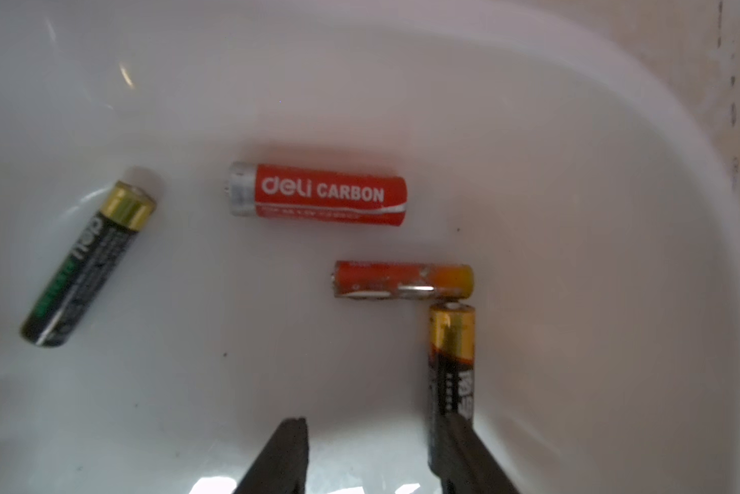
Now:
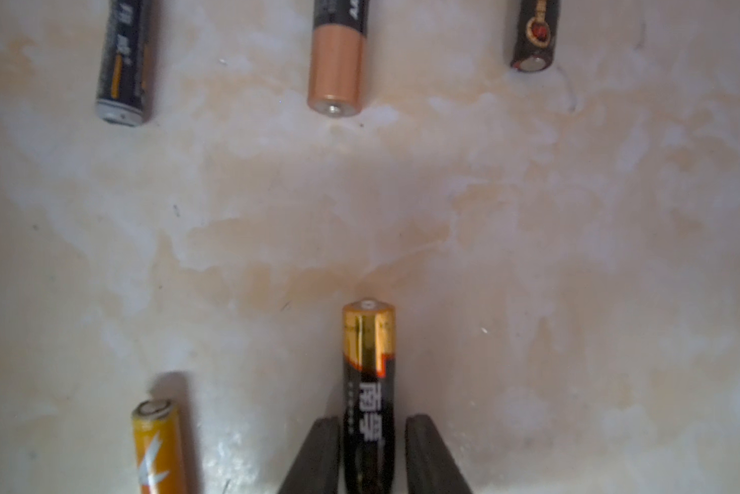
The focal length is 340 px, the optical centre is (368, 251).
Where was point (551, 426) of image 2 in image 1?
out of view
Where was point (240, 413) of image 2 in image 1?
out of view
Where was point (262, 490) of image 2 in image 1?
out of view
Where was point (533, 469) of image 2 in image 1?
out of view
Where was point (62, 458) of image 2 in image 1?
out of view
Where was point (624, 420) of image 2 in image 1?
out of view
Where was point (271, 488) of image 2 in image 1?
out of view
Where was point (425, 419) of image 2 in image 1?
on the gripper
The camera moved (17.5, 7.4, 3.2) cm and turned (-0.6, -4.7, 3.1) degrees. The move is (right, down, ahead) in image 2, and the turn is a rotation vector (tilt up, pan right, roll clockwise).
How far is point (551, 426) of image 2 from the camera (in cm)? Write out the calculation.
Same point in image 1: out of view, so can't triangulate
Depth ≈ 10.6 cm
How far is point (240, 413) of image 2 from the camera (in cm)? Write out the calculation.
Same point in image 1: out of view, so can't triangulate
Depth ≈ 9.7 cm
